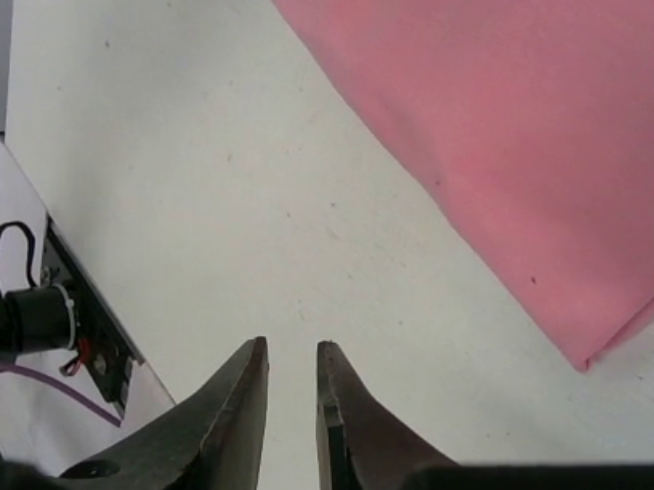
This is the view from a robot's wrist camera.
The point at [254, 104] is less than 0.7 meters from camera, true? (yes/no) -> yes
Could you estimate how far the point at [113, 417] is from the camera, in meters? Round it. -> approximately 0.57 meters
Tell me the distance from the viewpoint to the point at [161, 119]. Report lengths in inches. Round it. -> approximately 18 inches
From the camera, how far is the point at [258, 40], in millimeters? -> approximately 362 millimeters
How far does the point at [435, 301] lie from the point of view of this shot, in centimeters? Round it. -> approximately 28 centimeters
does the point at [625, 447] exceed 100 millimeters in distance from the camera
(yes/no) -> yes
